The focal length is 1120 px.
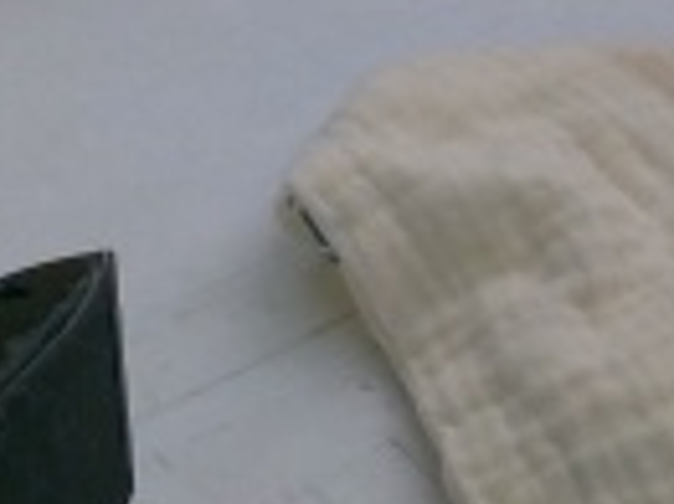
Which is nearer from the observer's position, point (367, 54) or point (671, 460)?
point (671, 460)

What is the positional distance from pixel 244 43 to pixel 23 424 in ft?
0.884

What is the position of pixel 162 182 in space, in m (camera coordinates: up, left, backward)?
(0.017, 0.043, -0.278)

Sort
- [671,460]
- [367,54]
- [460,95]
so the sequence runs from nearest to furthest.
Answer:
[671,460] < [460,95] < [367,54]

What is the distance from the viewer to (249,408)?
0.722ft

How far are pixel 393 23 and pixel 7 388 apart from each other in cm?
29.5

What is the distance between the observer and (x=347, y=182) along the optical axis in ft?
0.750

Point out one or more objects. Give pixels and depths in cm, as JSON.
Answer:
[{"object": "cloth", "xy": [619, 326], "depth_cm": 21.0}]

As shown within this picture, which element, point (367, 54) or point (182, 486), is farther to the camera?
point (367, 54)

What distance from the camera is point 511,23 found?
1.197 ft

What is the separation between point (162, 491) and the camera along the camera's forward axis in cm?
20.2

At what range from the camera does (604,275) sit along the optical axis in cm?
21.7

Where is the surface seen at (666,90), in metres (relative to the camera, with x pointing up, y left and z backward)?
(0.039, -0.079, -0.263)

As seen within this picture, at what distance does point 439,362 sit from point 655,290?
1.75 inches

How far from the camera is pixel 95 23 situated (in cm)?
33.7

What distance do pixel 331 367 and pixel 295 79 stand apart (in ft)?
0.389

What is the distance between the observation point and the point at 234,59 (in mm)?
329

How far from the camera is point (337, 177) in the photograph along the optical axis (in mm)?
229
